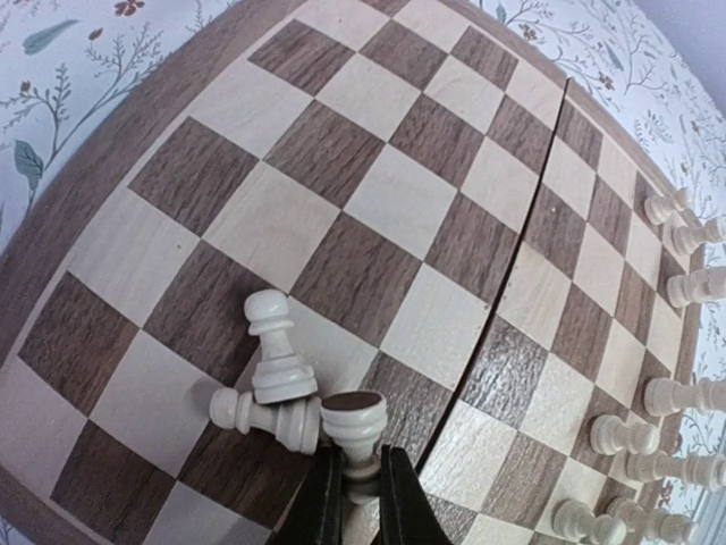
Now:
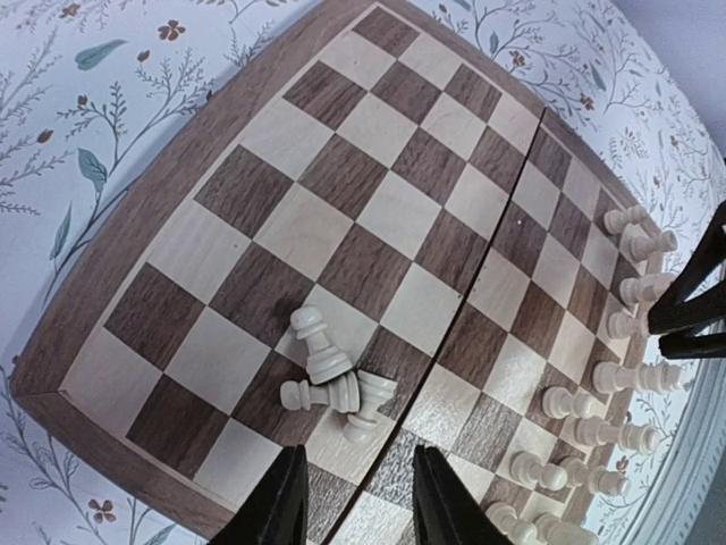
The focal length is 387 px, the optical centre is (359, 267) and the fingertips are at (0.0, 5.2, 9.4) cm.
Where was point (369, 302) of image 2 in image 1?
[364, 320]
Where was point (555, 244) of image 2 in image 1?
[596, 237]
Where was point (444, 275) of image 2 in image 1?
[465, 279]
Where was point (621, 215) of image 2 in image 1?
[662, 201]
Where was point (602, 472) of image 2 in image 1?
[664, 516]
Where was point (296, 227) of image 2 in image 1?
[261, 220]
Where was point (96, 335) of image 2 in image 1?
[10, 366]
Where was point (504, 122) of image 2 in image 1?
[524, 91]
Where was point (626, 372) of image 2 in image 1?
[684, 391]
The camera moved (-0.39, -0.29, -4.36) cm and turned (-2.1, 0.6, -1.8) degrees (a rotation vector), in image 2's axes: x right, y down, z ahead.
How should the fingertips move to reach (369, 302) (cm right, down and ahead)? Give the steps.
Match in image 1: (364, 320)
Lens distortion: too large to triangulate
Depth by eye ≈ 15.4 cm
Right of the camera = (x − centre x) × depth ÷ focal length = (369 − 359) × 15.4 ÷ 387 = 0.4 cm
Down from the camera = (y − centre y) × depth ÷ focal length = (302 − 267) × 15.4 ÷ 387 = 1.4 cm
From the fingertips = (right, down, depth) − fingertips = (0.4, 1.4, 15.4) − (0.0, 5.2, 9.4) = (0.4, -3.8, 6.0) cm
Is that point where the fingertips would close? no
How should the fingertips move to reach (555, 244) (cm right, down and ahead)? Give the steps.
Match in image 1: (596, 237)
Lens distortion: too large to triangulate
Depth by eye ≈ 19.0 cm
Right of the camera ≈ 10.5 cm
Down from the camera ≈ -1.2 cm
From the fingertips = (right, down, depth) − fingertips = (10.5, -1.2, 19.0) − (0.0, 5.2, 9.4) = (10.5, -6.4, 9.6) cm
Is that point where the fingertips would close? no
